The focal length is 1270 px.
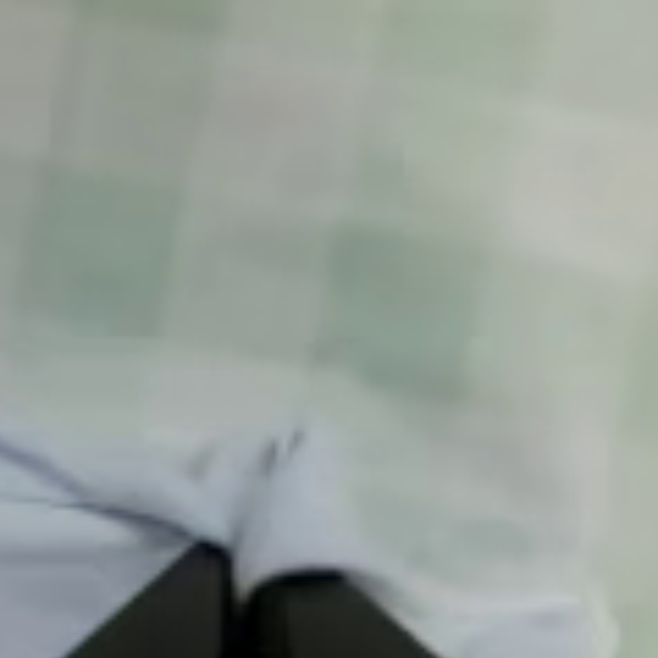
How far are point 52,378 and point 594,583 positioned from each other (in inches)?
5.80

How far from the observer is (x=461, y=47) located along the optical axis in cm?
32.7

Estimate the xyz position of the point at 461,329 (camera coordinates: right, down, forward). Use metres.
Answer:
(0.034, 0.000, 0.327)

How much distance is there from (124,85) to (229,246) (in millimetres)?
50

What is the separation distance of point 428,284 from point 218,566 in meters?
0.163

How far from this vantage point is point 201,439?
32.4 cm

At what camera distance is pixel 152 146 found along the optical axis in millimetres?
326

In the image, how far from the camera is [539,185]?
1.075ft

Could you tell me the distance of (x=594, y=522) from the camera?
326mm

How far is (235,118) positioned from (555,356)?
0.102 m

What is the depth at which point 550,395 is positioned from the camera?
1.071ft

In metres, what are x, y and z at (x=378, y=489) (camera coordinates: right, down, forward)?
(0.012, 0.041, 0.323)

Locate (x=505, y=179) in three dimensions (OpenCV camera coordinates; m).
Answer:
(0.045, -0.038, 0.327)

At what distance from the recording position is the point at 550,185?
0.328 m

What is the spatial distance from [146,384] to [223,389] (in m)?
0.020

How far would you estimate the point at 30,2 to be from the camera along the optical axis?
32.6 cm

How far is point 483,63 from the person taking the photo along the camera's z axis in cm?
32.7

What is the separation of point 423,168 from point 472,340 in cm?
4.6
